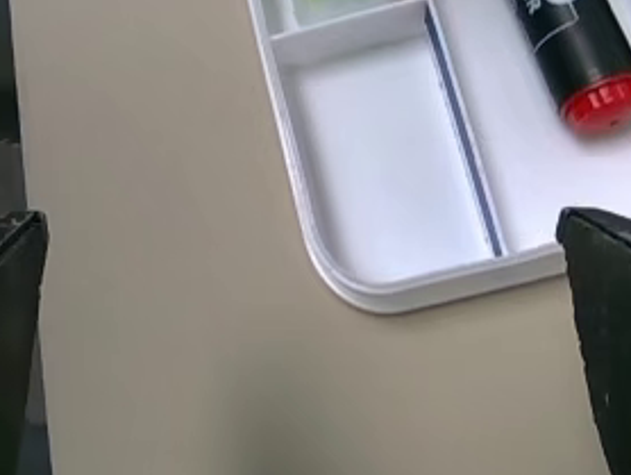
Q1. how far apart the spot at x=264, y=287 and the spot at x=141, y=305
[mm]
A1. approx 29 mm

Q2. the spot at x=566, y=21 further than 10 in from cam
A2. no

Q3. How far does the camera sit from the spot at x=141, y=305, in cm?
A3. Roughly 20.3 cm.

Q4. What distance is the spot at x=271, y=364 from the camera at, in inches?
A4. About 7.7 in from the camera.

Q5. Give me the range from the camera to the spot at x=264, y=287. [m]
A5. I'd estimate 0.201 m.

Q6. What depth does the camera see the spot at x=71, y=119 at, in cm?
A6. It's 21.7 cm away.

